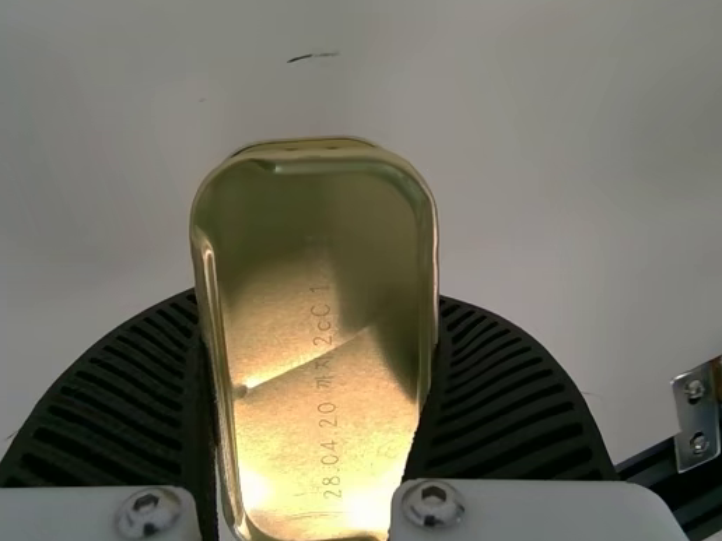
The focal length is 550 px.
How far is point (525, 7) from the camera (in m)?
0.27
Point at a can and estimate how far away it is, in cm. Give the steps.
Location: (315, 359)
Edge pixels: (211, 356), (437, 337)
Size in the image = √((437 − 211)² + (356 − 337)²) = 227 px
Physical size ≈ 4.5 cm
Depth = focal length × physical size / size in the image = 550 × 4.5 / 227 = 10.9 cm
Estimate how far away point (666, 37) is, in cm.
28.9
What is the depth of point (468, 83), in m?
0.27
